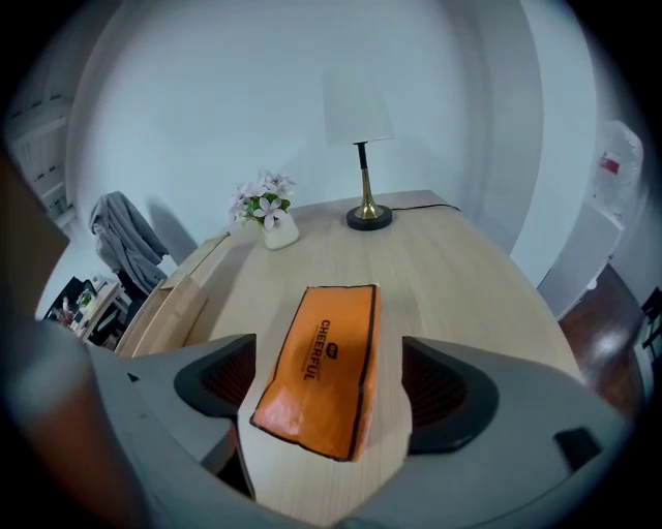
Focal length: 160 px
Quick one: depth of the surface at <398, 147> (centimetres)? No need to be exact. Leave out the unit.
49
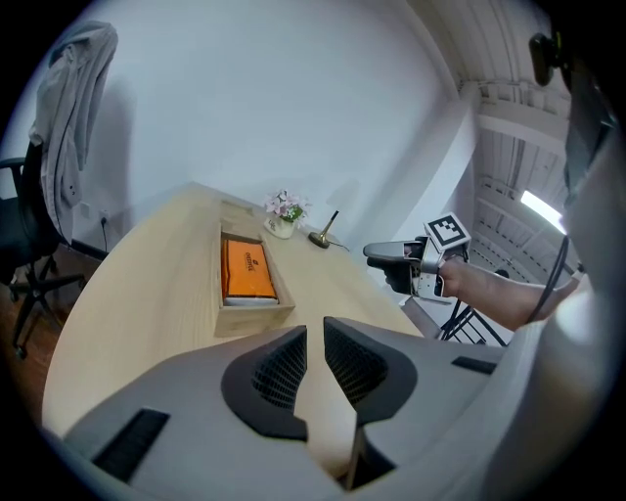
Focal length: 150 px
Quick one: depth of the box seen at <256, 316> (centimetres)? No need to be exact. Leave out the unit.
19
